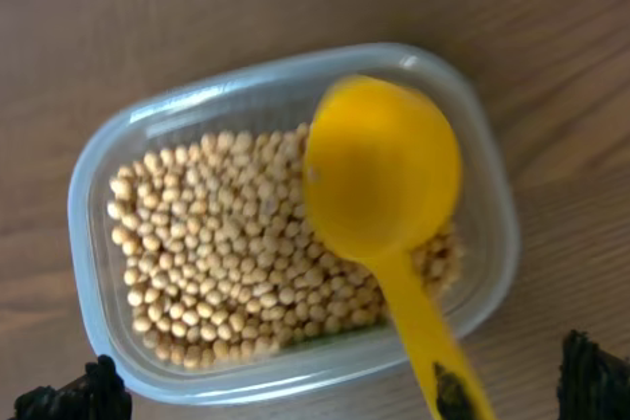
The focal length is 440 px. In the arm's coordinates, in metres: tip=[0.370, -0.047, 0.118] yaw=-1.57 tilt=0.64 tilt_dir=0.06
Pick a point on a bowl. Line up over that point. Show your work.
Bowl: pixel (258, 99)
Going straight down, the gripper lands at: (338, 373)
Offset right in the picture ≈ -0.033 m
Offset up in the picture ≈ 0.104 m
Picture right, in the arm's axes = (cos(yaw), sin(yaw)) = (cos(-1.57), sin(-1.57)) = (0.001, -1.000)
Picture up, in the arm's axes = (-sin(yaw), cos(yaw)) = (1.000, 0.001)
Move = offset right · picture right + offset up · picture up = -0.033 · (0.001, -1.000) + 0.104 · (1.000, 0.001) = (0.104, 0.033) m
Target = tip + move = (0.370, -0.047) + (0.104, 0.033) = (0.474, -0.014) m
Length of the move = √(0.104² + 0.033²) = 0.109 m
Lined up to begin with (within 0.02 m)? 0.109 ≥ 0.02, so no
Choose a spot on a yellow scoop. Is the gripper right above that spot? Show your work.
Yellow scoop: pixel (383, 152)
Going straight down, the gripper lands at: (338, 373)
Offset right in the picture ≈ 0.016 m
Offset up in the picture ≈ 0.080 m
Picture right, in the arm's axes = (cos(yaw), sin(yaw)) = (cos(-1.57), sin(-1.57)) = (0.001, -1.000)
Picture up, in the arm's axes = (-sin(yaw), cos(yaw)) = (1.000, 0.001)
Move = offset right · picture right + offset up · picture up = 0.016 · (0.001, -1.000) + 0.080 · (1.000, 0.001) = (0.080, -0.016) m
Target = tip + move = (0.370, -0.047) + (0.080, -0.016) = (0.450, -0.063) m
Length of the move = √(0.080² + (-0.016)²) = 0.082 m
Lined up (within 0.02 m)? 0.082 ≥ 0.02, so no
